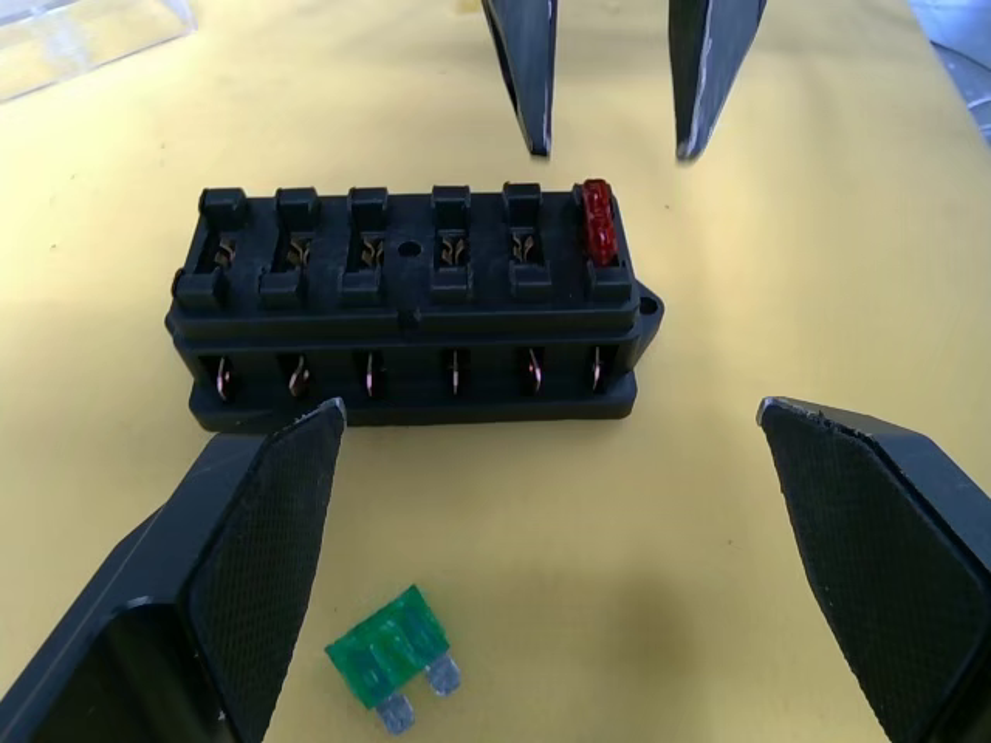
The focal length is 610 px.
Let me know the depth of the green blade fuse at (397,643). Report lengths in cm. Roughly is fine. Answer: 10 centimeters
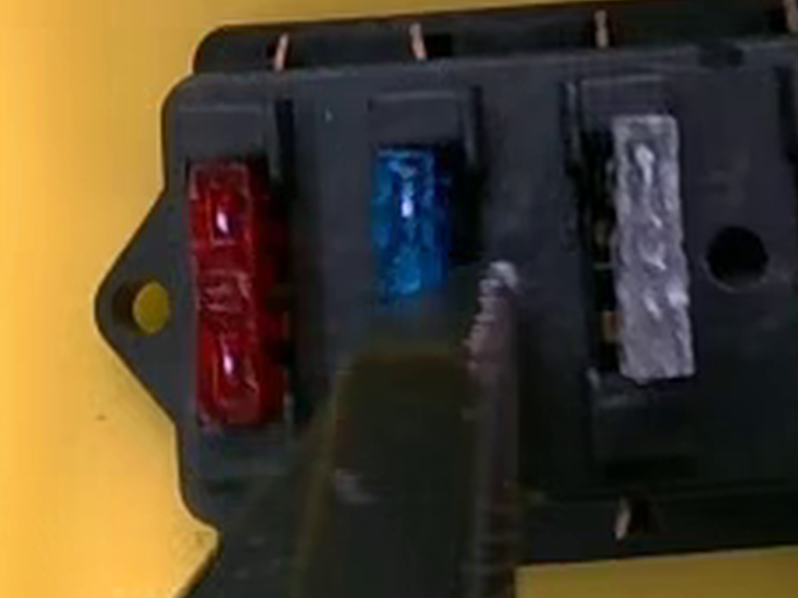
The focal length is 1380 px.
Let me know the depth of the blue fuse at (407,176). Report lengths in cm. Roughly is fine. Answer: 11 centimeters
